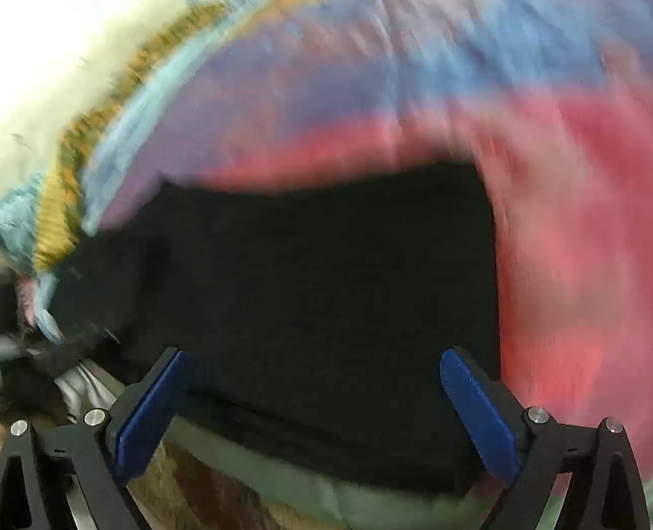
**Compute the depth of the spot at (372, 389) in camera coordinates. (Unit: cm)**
12.9 centimetres

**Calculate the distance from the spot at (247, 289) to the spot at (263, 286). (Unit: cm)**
1.3 centimetres

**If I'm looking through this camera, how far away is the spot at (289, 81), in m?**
0.368 metres

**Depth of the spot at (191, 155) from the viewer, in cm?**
40.9 centimetres

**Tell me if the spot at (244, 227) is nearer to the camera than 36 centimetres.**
yes

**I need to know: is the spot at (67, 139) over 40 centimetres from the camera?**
yes

